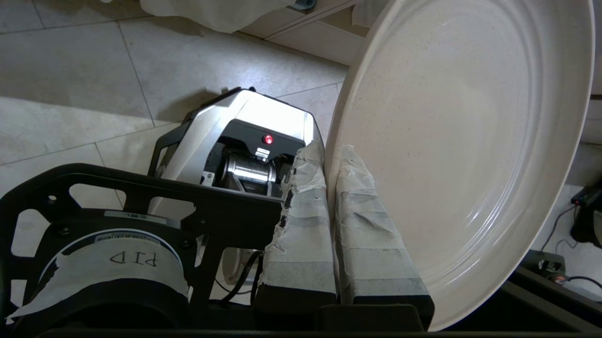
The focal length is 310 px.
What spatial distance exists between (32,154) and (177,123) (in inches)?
16.05

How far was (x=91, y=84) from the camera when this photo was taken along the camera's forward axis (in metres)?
0.90

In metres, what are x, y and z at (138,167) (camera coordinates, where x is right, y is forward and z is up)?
(-0.539, 1.002, 0.019)

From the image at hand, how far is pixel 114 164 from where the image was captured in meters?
0.96

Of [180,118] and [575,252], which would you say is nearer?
[180,118]

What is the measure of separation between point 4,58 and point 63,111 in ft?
0.56

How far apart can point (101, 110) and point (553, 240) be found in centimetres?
288.3

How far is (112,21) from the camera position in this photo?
883mm

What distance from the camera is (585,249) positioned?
8.067 ft

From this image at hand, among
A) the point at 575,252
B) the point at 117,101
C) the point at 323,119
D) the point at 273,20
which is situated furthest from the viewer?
the point at 575,252

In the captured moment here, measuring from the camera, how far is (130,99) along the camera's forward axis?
954mm

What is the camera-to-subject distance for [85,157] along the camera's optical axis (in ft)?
3.06

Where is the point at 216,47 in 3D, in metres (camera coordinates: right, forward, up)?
(-0.288, 1.014, 0.419)

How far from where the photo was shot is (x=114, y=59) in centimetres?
90.9

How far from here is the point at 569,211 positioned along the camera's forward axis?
225.0cm

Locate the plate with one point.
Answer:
[461, 154]

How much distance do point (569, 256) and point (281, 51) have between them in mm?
2721

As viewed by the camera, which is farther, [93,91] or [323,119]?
[323,119]
